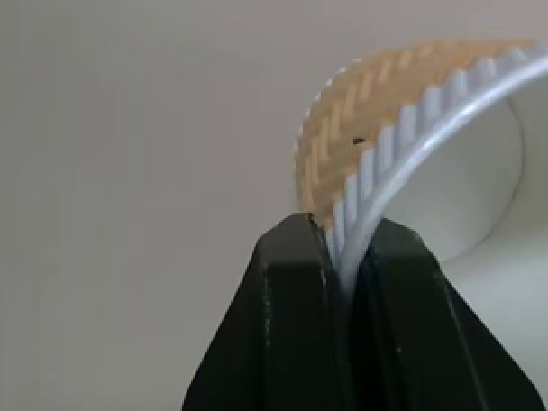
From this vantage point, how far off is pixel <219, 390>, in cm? Approximately 7 cm
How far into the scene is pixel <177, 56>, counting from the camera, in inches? Approximately 7 in
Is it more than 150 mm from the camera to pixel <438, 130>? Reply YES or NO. NO
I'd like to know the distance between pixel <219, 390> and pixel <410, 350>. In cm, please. Approximately 2 cm
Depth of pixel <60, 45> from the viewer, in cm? Approximately 18 cm
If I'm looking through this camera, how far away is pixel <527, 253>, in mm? Approximately 145 mm
